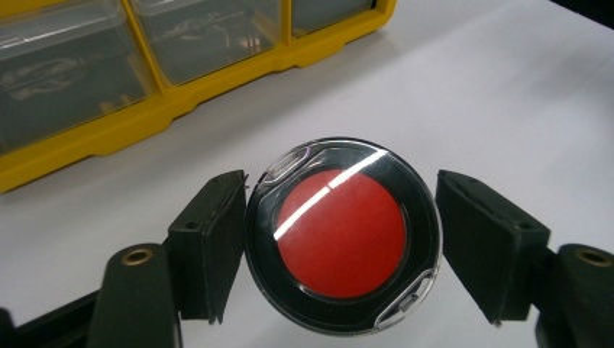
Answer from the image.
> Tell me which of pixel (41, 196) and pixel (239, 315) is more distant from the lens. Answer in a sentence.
That would be pixel (41, 196).
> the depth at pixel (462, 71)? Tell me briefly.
33.2 cm.
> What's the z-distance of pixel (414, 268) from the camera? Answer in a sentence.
Its depth is about 8.1 cm.
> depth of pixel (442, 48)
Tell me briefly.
35.3 cm from the camera.
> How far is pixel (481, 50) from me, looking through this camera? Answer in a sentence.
It's 35.5 cm away.
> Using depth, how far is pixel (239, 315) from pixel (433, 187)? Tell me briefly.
Best guess: 16.9 cm.
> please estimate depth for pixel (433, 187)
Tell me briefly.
24.7 cm or so.
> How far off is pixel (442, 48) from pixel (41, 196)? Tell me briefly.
About 40.0 cm, straight-line.
